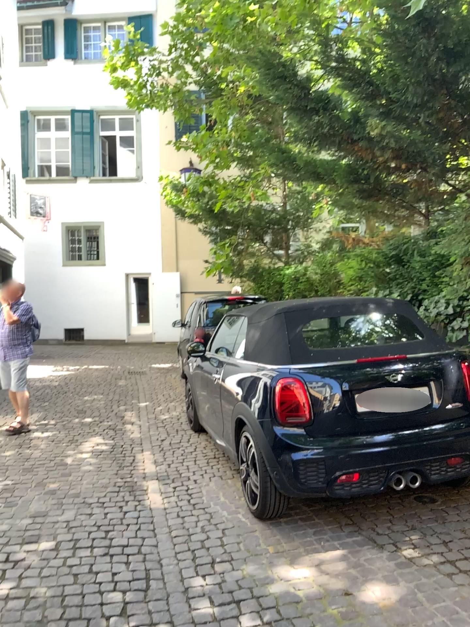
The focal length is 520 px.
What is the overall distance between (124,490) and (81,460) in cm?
87

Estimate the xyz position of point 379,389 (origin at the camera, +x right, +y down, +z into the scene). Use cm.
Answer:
(90, 49, 328)

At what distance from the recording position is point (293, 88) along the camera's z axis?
196 inches

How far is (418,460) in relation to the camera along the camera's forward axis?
3219mm

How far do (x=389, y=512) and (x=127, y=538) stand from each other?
1675 mm

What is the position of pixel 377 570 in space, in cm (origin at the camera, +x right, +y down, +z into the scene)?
(73, 134, 271)

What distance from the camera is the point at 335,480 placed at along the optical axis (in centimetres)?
313

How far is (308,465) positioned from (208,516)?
0.89m

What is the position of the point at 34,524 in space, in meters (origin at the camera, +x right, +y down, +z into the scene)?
(-1.32, 1.39, 3.42)

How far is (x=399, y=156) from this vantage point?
484cm

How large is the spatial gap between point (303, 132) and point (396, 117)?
2.79 ft

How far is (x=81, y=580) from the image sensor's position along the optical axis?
271 cm

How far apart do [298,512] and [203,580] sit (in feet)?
3.28

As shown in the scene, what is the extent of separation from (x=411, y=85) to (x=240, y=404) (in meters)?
2.86

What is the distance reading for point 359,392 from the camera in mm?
3250

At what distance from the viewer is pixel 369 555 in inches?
113

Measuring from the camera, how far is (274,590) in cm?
258

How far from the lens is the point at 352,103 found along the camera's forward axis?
4.64 m
